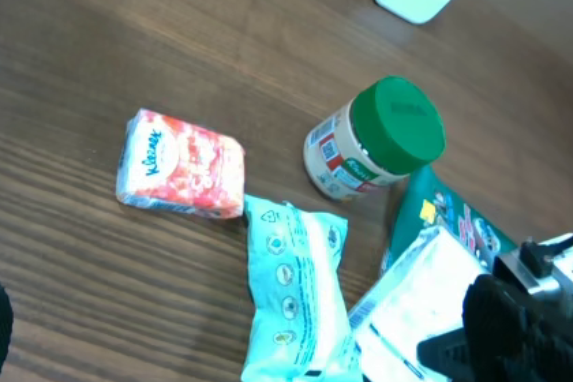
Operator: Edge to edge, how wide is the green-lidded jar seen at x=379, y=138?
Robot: approximately 6.1 cm
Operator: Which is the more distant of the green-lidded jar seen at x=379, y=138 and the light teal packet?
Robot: the green-lidded jar
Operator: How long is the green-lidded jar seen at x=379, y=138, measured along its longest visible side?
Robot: approximately 9.9 cm
